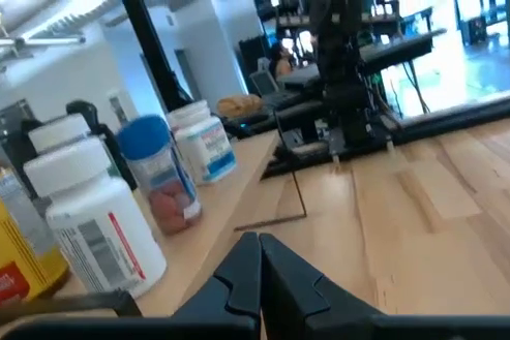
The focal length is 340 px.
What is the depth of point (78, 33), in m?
4.681
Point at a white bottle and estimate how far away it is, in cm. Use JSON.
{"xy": [97, 222], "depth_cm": 18.4}
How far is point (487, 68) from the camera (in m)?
3.713
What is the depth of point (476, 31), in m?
4.325
